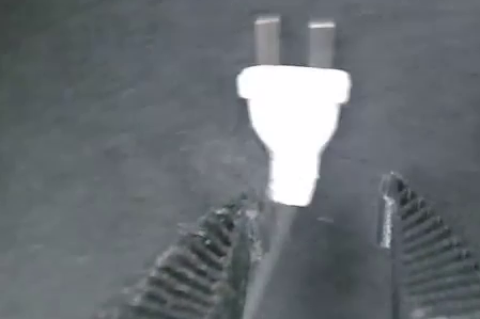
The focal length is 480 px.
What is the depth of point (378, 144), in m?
0.140
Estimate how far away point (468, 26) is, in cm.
13.4
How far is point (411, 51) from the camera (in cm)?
13.4
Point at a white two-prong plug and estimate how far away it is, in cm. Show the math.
Pixel: (296, 101)
Endpoints: (237, 90), (337, 122)
Apparent size = √((337 − 237)² + (122 − 90)²) = 105 px
True size ≈ 2.9 cm
Distance = focal length × true size ÷ apparent size = 480 × 2.9 ÷ 105 = 13.3 cm
